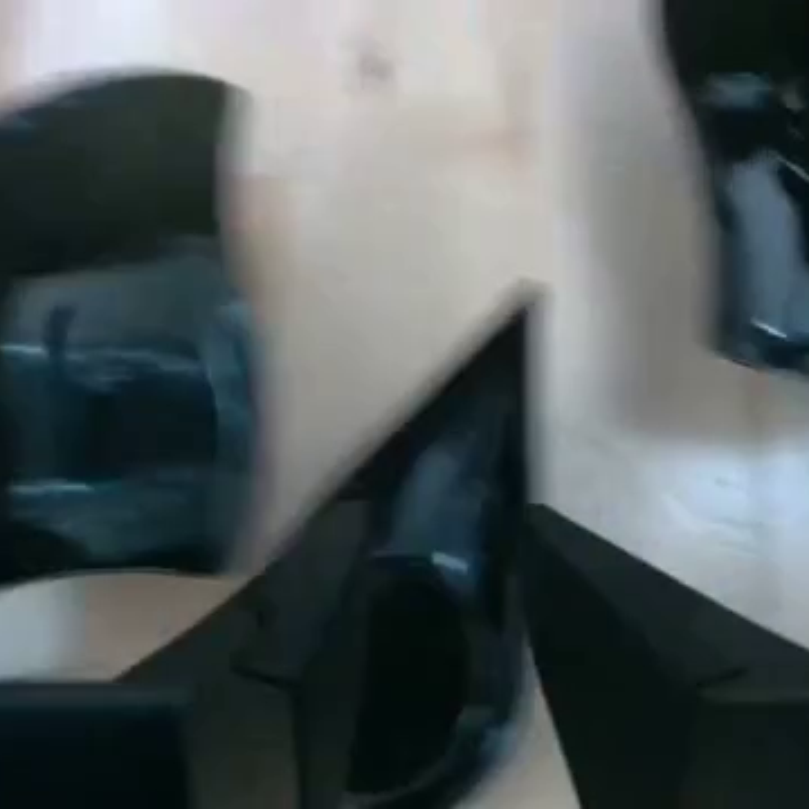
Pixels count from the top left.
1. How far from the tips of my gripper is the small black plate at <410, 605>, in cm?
about 1.2 cm
